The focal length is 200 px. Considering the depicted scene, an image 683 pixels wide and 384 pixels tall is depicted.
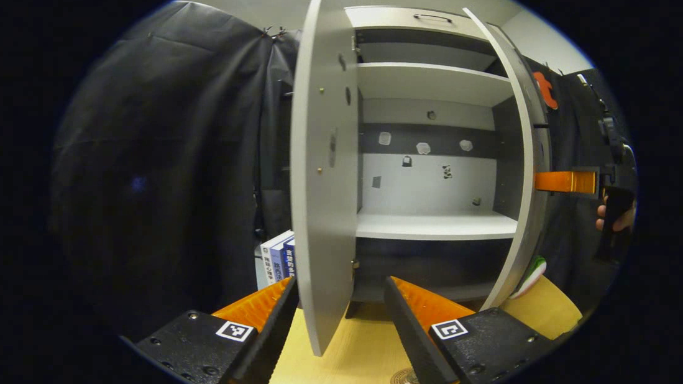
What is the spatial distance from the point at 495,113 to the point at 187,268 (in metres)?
1.238

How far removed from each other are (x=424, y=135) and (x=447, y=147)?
9.0 centimetres

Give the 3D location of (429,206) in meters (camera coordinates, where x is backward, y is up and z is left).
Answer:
(-0.629, -0.056, -0.299)

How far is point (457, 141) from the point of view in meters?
0.574

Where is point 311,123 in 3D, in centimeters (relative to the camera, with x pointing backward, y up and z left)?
(-16.8, 7.0, 2.7)

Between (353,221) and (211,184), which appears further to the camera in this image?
(211,184)

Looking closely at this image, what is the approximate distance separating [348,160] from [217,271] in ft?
2.330

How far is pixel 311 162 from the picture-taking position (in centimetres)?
17.3

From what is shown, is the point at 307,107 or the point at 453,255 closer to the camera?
the point at 307,107

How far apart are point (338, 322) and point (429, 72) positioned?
26.11 inches

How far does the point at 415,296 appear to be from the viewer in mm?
109

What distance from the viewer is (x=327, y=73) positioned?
200 millimetres

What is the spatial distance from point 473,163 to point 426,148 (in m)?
0.184

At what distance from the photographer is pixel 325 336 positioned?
22.5cm

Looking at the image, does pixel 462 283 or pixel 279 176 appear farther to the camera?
pixel 279 176

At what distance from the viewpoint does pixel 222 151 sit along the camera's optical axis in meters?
0.605

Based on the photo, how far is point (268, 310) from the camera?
0.094m

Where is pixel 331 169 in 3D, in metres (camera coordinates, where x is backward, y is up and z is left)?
(-0.230, 0.029, 0.012)

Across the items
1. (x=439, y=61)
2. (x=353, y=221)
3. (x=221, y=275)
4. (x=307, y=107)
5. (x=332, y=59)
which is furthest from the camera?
(x=221, y=275)

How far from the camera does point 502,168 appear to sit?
0.502 metres

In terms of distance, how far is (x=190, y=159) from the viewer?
0.474 metres

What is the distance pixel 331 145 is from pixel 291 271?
1.408 feet

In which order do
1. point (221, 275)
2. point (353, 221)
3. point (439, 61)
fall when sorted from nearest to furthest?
point (353, 221)
point (439, 61)
point (221, 275)
